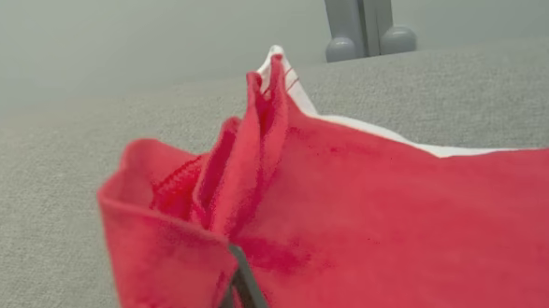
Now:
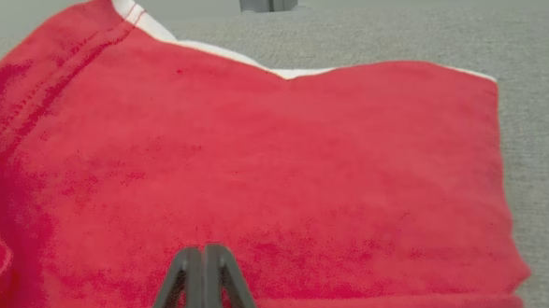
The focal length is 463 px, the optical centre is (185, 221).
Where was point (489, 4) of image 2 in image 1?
out of view
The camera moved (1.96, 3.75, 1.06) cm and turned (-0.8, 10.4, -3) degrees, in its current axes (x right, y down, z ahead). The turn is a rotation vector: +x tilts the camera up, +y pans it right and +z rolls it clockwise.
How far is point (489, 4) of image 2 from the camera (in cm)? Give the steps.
Same point in image 1: out of view, so can't triangulate
Depth by eye ≈ 26.2 cm
